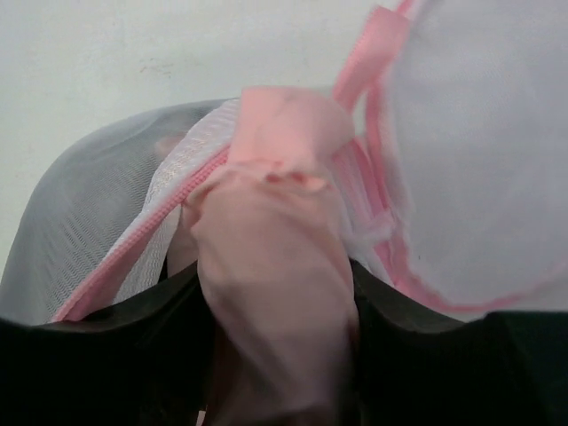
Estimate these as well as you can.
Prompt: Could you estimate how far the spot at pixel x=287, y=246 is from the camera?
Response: 9.4cm

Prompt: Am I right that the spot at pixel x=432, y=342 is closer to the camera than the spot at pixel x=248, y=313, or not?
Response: yes

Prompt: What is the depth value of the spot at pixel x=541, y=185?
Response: 18.9cm

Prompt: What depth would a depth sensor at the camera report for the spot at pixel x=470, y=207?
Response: 19.4cm

